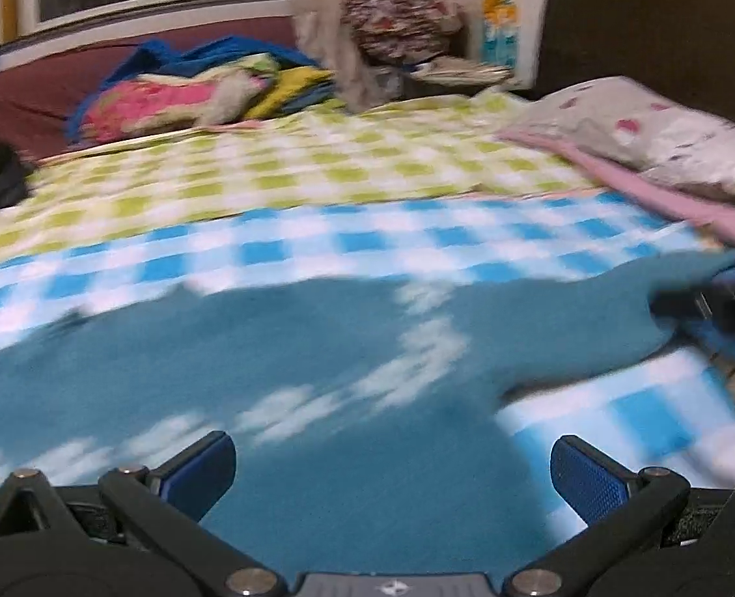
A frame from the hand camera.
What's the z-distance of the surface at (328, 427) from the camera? Looks like 269 mm.
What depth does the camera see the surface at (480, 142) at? I'd estimate 921 mm.
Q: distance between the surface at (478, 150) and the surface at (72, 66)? Close to 1763 mm.
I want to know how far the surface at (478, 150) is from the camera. 877 mm from the camera.
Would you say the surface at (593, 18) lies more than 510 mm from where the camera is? yes
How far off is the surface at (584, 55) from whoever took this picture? Somewhere near 1190 mm.
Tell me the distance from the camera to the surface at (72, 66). Depth: 1593 mm.
